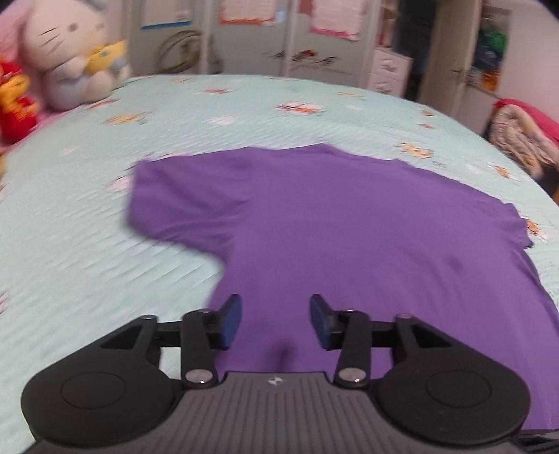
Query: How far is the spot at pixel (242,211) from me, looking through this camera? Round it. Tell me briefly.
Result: Maybe 27 cm.
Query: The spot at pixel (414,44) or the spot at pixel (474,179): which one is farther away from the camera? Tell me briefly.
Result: The spot at pixel (414,44) is the farther one.
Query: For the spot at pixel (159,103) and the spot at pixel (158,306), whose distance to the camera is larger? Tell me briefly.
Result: The spot at pixel (159,103).
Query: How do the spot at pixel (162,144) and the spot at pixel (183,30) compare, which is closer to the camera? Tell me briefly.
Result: It's the spot at pixel (162,144).
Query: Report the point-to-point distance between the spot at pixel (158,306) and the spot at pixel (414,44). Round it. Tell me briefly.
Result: That's roughly 392 cm.
